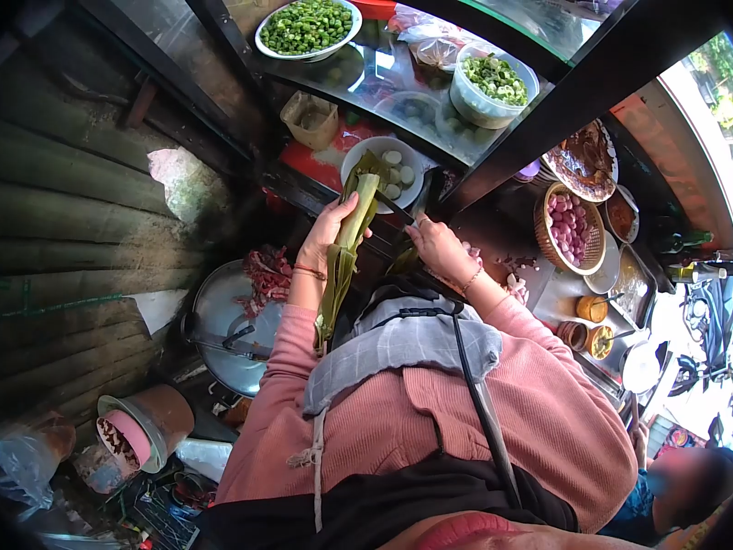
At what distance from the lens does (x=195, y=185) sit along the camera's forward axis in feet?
1.567

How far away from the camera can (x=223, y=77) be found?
31.2 centimetres

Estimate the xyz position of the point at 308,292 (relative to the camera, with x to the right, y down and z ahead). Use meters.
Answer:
(-0.087, 0.026, 0.414)

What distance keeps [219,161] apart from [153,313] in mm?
395

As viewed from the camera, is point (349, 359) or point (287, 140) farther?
point (287, 140)

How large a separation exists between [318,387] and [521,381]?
0.188m

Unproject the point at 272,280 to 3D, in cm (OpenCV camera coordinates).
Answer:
(-20.2, 1.1, 58.1)

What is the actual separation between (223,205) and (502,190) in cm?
62.6

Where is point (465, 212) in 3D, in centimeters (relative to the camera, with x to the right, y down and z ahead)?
(19.8, -12.5, 53.0)

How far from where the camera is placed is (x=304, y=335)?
0.393 metres

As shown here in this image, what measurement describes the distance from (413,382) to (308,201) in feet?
1.474

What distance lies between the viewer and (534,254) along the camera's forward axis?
519mm

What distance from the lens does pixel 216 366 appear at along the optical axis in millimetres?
628

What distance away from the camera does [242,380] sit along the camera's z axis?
630 mm

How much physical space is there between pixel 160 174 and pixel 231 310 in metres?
0.359

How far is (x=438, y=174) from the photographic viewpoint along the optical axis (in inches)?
21.74

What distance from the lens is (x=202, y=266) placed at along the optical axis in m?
0.693

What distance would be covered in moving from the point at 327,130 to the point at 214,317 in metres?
0.509

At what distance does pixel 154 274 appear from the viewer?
0.492m
